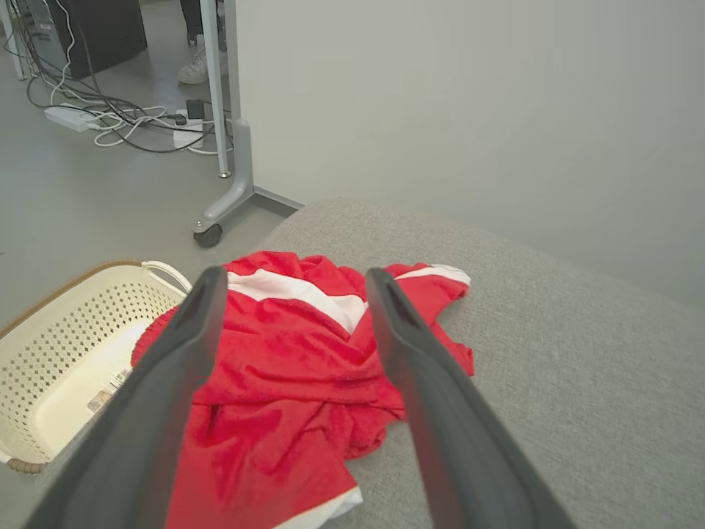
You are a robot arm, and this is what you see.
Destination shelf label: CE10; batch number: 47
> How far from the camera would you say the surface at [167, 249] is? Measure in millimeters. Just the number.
812
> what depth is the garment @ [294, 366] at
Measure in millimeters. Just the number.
201
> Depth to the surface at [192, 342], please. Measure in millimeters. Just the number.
72
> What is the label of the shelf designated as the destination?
The destination shelf label is CE10.
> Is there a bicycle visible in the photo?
No, there is not.
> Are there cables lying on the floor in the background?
Yes, several cables are lying on the floor in the background.
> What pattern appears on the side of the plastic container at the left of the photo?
Rows of small holes
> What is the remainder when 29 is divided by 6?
The remainder when 29 is divided by 6 is 5.
